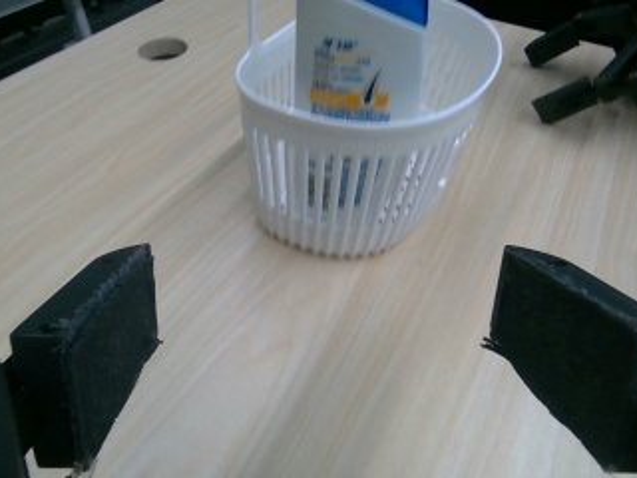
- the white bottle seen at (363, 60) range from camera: 180 mm
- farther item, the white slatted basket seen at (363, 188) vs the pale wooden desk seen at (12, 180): the pale wooden desk
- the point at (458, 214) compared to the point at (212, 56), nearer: the point at (458, 214)
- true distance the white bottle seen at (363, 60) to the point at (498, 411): 174 mm
